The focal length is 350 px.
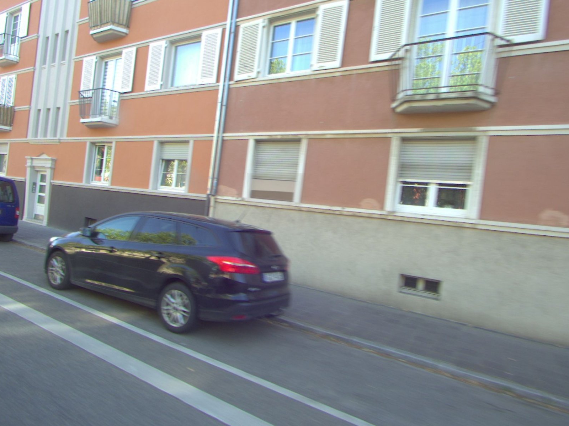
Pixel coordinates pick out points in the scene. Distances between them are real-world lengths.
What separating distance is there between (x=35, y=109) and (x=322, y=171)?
1404cm

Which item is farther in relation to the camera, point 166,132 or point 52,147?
point 52,147

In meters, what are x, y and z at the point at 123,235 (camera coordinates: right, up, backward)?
(-2.42, -0.33, -5.18)

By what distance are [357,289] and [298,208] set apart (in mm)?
2254

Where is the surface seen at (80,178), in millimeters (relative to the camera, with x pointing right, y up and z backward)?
(-7740, 1270, -13073)

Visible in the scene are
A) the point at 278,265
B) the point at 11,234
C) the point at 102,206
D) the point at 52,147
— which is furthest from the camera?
the point at 52,147

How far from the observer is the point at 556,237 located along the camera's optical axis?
6115 millimetres

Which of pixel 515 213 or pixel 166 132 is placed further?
pixel 166 132

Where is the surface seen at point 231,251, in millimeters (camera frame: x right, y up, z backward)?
(-657, -460, -4321)

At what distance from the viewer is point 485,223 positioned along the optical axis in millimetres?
6572

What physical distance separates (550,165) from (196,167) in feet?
27.0

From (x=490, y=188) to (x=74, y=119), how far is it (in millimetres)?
14234

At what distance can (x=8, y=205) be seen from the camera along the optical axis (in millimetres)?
9435

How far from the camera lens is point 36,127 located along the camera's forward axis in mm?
15117

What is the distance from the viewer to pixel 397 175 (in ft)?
24.8

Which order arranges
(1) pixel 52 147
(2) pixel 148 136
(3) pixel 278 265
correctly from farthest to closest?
(1) pixel 52 147, (2) pixel 148 136, (3) pixel 278 265

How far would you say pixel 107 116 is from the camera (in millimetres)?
12652

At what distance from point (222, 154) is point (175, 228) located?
5329 millimetres

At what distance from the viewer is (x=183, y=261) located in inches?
177

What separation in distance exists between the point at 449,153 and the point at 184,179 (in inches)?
300

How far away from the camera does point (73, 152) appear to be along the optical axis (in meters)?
13.5

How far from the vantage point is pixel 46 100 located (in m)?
14.7

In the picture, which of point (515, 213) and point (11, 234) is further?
point (11, 234)
